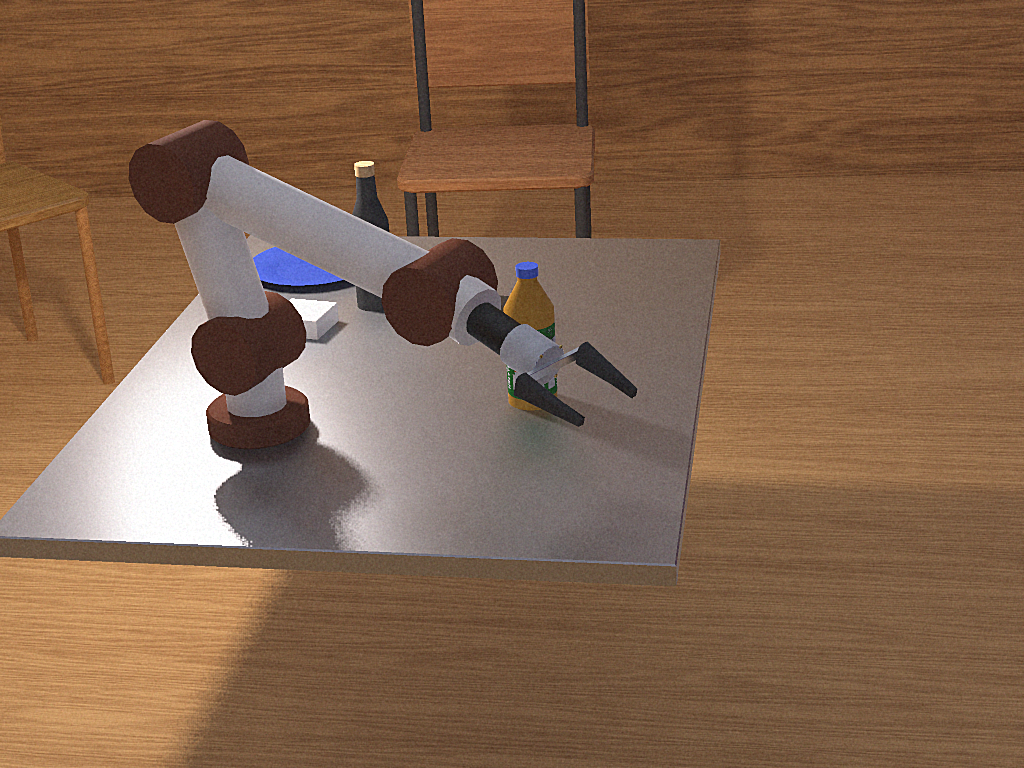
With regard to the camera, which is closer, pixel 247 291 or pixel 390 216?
pixel 247 291

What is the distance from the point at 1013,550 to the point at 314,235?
1574 mm

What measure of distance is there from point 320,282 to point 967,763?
124.9cm

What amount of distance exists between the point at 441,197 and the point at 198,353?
114.75 inches

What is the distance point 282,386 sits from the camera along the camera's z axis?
7.274 feet

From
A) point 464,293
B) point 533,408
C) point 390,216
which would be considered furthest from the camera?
point 390,216

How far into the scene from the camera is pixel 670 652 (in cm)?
278.5

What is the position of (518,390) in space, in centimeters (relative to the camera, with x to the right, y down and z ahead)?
(0.8, 0.8, 196.6)

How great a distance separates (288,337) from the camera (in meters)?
2.19

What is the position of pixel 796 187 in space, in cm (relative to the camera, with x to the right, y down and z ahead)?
(84.7, -58.5, 496.1)

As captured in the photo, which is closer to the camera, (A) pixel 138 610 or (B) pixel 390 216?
(A) pixel 138 610

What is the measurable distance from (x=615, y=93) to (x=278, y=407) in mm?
2958

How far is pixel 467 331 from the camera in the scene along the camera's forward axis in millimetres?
2065

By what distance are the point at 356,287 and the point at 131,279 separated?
206.5 centimetres

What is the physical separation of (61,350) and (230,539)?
7.431 ft

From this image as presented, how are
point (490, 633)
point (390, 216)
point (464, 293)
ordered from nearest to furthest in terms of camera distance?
1. point (464, 293)
2. point (490, 633)
3. point (390, 216)

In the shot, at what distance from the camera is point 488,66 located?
13.040 feet

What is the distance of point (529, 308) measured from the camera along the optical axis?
2.20 m

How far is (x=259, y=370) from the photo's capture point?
214.6 centimetres

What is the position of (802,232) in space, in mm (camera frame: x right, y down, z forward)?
(803, -419, 4605)

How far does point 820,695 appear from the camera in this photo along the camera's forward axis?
8.714 ft

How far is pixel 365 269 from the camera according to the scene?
2080mm

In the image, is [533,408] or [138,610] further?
[138,610]
